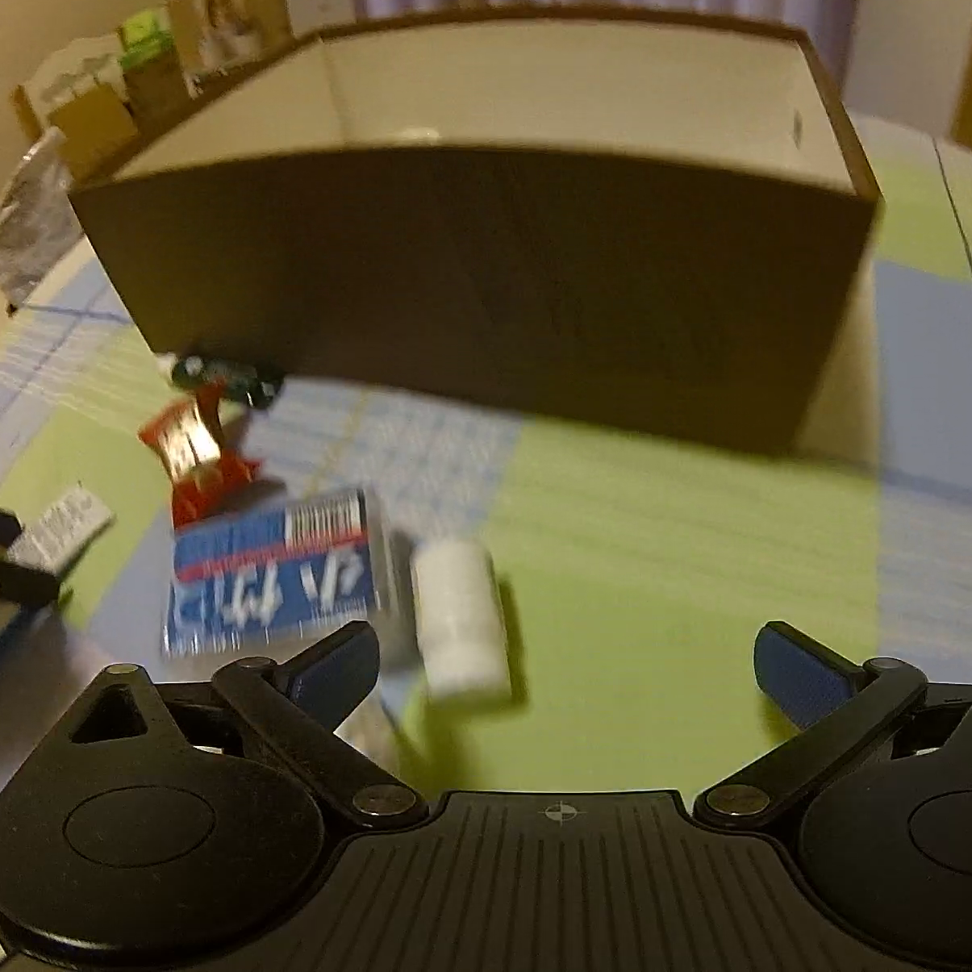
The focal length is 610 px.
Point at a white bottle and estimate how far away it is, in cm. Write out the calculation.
Location: (456, 594)
Endpoints: (417, 623), (502, 614)
Size in the image = √((502 - 417)² + (623 - 614)²) = 85 px
Actual size ≈ 2.6 cm
Distance from the camera = focal length × actual size / size in the image = 610 × 2.6 / 85 = 18.7 cm
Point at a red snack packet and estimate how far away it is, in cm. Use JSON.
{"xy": [205, 471], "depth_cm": 21.3}
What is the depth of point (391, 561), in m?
0.186
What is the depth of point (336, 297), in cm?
21.8
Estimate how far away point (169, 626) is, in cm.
16.3
